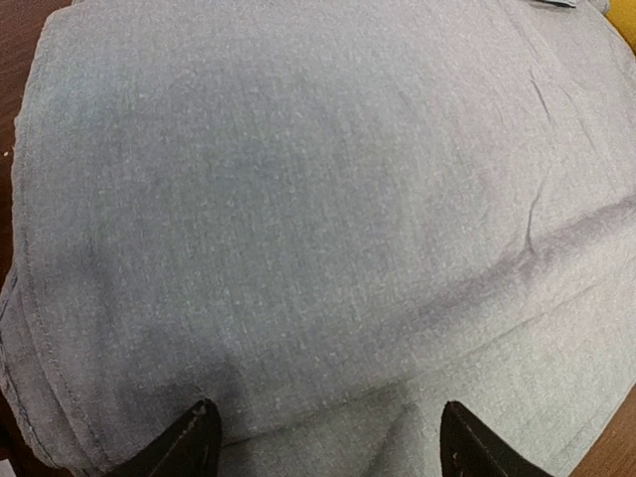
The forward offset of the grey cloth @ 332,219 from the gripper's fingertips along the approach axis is 48 mm.
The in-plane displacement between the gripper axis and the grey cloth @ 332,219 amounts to 0 mm right and 48 mm up.
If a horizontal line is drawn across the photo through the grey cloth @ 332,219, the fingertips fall below it.
